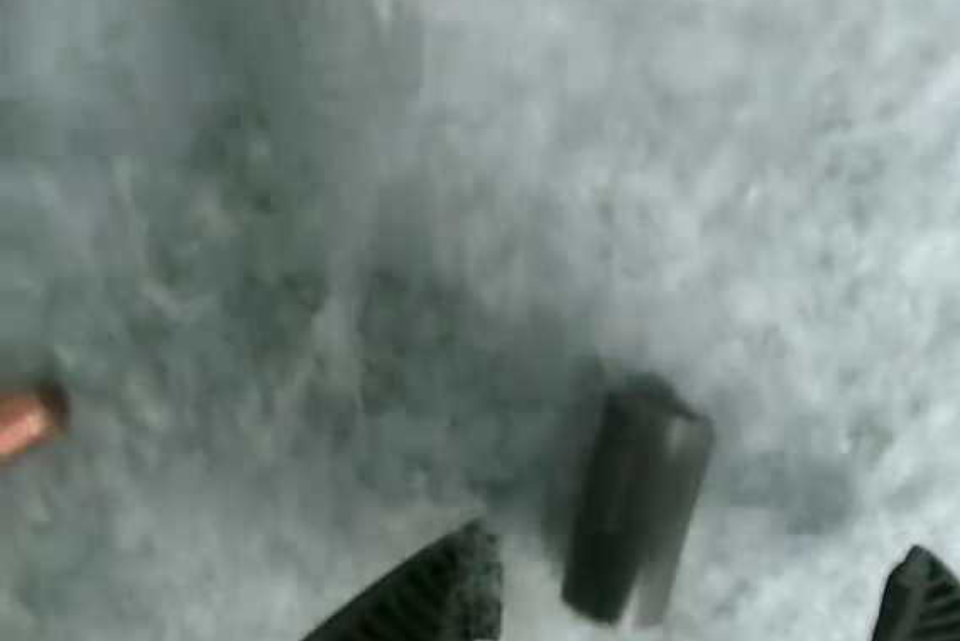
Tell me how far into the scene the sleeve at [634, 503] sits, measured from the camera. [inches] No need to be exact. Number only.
5

